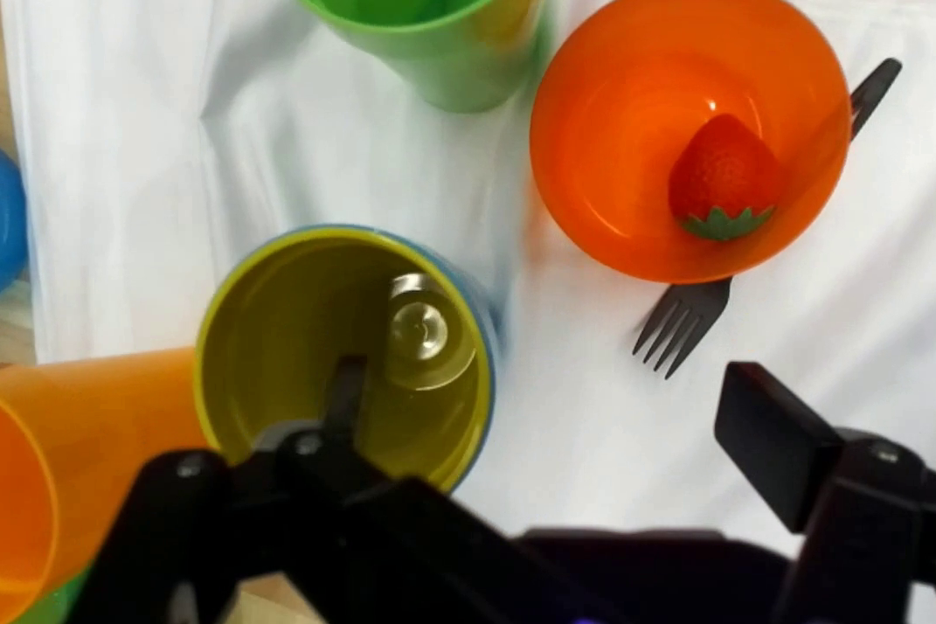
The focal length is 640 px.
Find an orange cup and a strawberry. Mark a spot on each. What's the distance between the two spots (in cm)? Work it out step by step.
Orange cup: pixel (72, 438), depth ≈ 21.4 cm
Strawberry: pixel (724, 171), depth ≈ 25.3 cm
Gap in the image plane ≈ 25.5 cm
Depth gap = 25.3 − 21.4 = 3.9 cm
Total distance = √(gap in the image plane² + depth gap²) = √(25.5² + 3.9²) = 25.8 cm
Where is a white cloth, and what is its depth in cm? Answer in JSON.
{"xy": [587, 410], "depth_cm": 31.3}
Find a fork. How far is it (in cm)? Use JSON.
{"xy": [700, 300], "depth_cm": 29.8}
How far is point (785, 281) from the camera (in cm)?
29.1
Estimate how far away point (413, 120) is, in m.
0.317
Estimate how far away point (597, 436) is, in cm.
31.3
